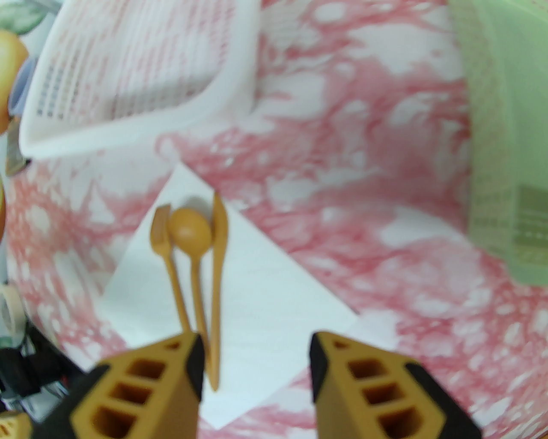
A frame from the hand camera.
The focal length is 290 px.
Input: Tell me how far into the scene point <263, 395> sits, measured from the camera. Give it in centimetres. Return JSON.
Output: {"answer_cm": 21.7}
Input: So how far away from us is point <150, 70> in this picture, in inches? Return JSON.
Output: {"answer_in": 10.6}
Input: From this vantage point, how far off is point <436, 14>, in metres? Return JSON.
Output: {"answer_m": 0.172}
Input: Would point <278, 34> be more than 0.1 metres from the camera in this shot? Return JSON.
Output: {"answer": true}
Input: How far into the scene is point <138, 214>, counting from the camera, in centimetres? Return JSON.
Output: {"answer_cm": 27.0}
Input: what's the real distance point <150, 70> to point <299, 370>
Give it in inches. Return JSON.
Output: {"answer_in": 13.0}
